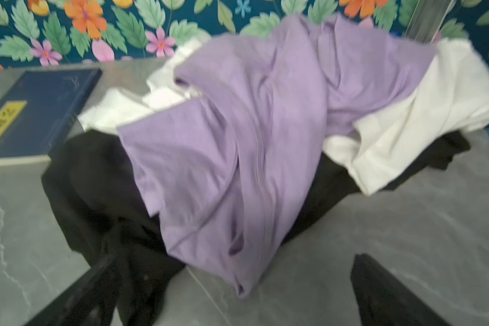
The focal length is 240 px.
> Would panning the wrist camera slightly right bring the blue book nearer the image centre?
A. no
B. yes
A. no
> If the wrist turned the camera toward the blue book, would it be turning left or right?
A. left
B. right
A. left
